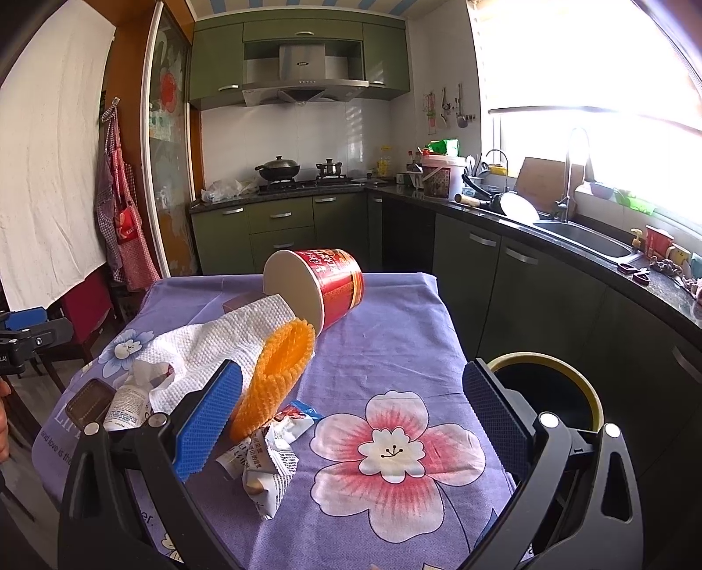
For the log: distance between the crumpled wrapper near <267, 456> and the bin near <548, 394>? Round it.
46 cm
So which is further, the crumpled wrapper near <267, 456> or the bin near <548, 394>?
the bin
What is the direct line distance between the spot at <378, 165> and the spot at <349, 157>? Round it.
27 cm
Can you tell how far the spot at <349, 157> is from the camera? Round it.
223 cm
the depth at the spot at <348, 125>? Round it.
211 cm
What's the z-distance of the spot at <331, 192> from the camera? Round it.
181 cm
